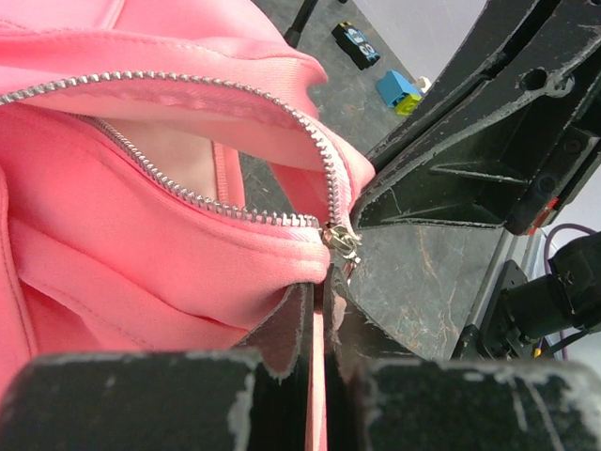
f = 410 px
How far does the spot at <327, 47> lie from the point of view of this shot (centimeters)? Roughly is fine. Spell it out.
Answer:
fifty-four centimetres
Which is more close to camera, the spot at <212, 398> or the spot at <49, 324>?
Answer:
the spot at <212, 398>
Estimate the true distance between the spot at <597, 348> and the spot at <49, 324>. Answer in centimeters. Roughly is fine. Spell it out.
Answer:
seventy-one centimetres
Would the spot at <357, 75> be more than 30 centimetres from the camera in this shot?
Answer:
yes
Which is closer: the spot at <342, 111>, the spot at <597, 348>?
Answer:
the spot at <342, 111>
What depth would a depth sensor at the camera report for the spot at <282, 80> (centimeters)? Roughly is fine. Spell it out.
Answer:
thirteen centimetres
